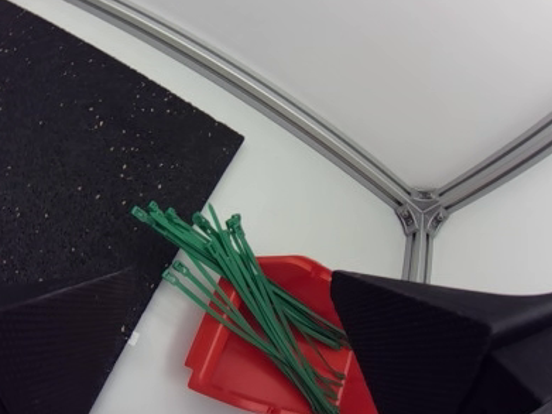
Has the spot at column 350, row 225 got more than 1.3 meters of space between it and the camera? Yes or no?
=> no
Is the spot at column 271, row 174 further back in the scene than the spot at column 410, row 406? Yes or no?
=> yes
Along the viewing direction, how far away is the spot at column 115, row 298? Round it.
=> ~0.09 meters
